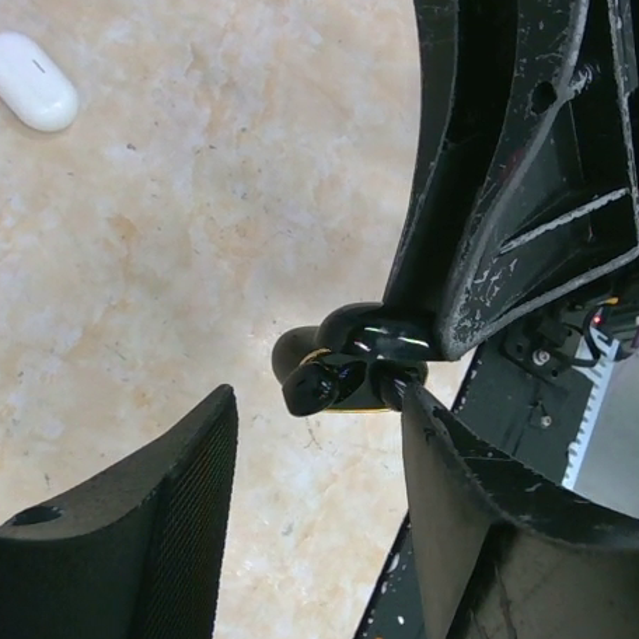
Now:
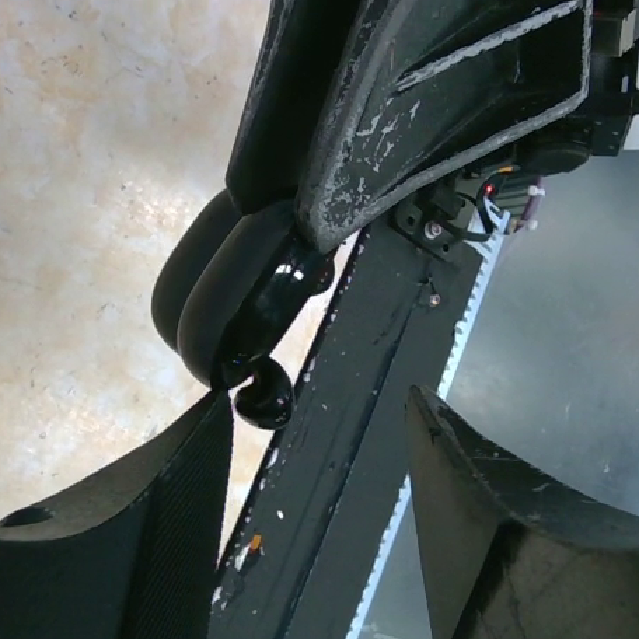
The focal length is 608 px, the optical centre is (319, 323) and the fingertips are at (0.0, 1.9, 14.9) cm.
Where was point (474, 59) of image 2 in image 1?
[554, 230]
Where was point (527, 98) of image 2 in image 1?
[597, 252]
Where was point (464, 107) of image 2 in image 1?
[550, 260]
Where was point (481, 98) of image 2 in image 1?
[563, 254]
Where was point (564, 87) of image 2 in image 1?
[624, 244]
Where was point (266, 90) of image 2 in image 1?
[408, 254]
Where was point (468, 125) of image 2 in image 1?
[554, 272]
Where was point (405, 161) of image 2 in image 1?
[508, 298]
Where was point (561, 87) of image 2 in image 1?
[622, 244]
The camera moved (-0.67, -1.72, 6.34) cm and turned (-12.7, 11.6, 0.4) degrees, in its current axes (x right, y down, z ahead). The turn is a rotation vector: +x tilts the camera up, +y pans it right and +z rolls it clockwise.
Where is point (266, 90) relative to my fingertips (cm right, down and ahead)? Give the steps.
Same point in image 1: (408, 254)
Lens distortion: small
With the camera's turn undone = (408, 254) rotated by (12.7, -11.6, -0.4) degrees = (284, 112)
Shift in y = 112 - 90 = 22 px
Pixels from centre = 112 - 323 = -211 px
Depth = (focal length × move down - pixels from centre × move ahead) / shift = (608 × (-1.72) - (-211) × 6.34) / 22 = (-1045.76 - (-1337.74)) / 22 = 291.98 / 22 = 13.3 cm
Right of the camera = (x - centre x) × depth / focal length = (266 - 319) × 13.3 / 608 = -1.2 cm
Down from the camera = (y - centre y) × depth / focal length = (90 - 323) × 13.3 / 608 = -5.1 cm
Offset = (right, down, depth) - fingertips = (-1.2, -5.1, 13.3) - (0.0, 1.9, 14.9) = (-1.2, -7.0, -1.6) cm
Between the fingers? no
